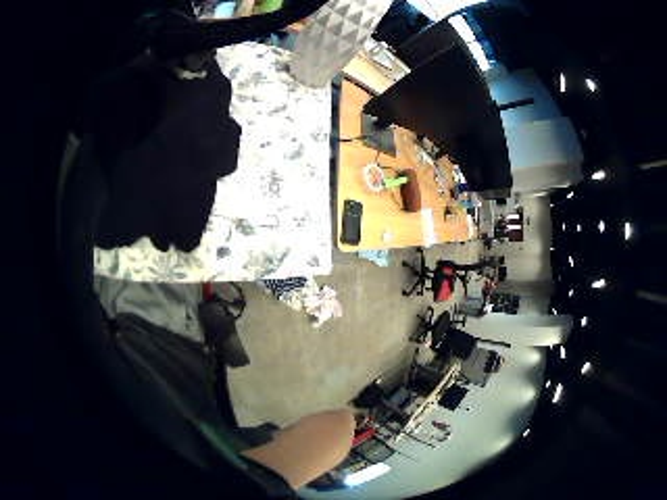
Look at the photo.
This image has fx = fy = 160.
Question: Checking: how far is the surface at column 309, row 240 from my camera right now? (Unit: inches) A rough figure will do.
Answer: 17

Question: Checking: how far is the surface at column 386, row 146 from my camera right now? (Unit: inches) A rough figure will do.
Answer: 28

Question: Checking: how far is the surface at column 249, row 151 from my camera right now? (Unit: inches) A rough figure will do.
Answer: 14

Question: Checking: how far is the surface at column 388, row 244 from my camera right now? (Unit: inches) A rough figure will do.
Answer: 28

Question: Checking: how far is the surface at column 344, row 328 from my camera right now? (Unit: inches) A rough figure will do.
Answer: 54

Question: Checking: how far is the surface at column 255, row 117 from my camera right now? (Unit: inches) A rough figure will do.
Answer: 14

